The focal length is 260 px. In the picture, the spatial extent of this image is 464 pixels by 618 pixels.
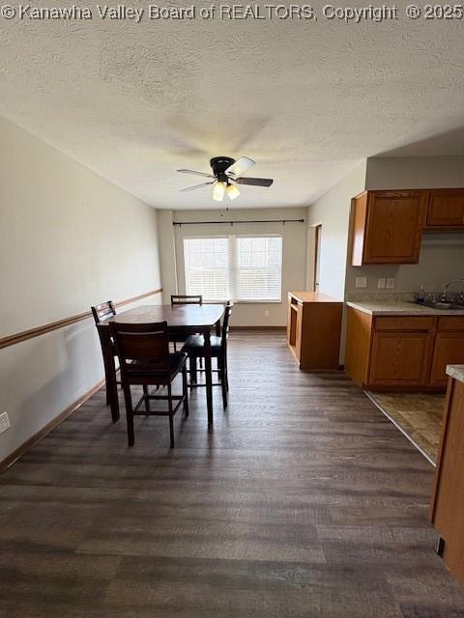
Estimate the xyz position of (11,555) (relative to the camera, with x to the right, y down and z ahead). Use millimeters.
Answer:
(-1098, 1228, 1288)

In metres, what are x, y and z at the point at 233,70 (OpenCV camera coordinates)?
(0.01, -1.29, 1.40)

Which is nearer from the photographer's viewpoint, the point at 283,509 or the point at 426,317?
the point at 283,509

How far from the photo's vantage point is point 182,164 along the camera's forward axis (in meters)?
2.76

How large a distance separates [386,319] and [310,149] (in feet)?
5.94

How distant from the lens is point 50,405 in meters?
2.27

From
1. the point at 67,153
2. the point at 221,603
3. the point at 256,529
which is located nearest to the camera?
the point at 221,603

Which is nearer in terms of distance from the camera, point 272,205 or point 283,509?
point 283,509

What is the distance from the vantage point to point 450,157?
267cm

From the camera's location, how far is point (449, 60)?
1356mm

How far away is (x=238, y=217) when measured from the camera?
508 centimetres

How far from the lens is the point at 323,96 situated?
163cm

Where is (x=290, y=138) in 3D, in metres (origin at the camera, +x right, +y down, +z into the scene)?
(0.50, -1.45, 2.21)

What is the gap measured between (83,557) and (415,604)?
1508 mm

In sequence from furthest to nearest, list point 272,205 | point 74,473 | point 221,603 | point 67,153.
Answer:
1. point 272,205
2. point 67,153
3. point 74,473
4. point 221,603

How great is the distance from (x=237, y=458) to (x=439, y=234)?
321 cm

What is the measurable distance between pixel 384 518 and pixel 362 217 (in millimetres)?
2662

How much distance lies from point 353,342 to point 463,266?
4.98 ft

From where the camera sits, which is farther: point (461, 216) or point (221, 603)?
point (461, 216)

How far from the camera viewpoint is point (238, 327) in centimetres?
554

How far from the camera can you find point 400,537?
1.35 m

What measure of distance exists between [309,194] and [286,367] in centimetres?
271

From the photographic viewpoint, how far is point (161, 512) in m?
1.50
